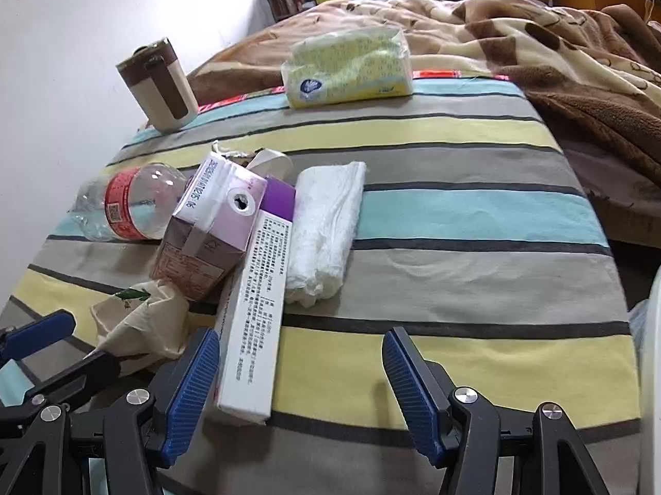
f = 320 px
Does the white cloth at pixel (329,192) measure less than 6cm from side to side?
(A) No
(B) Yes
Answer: (B)
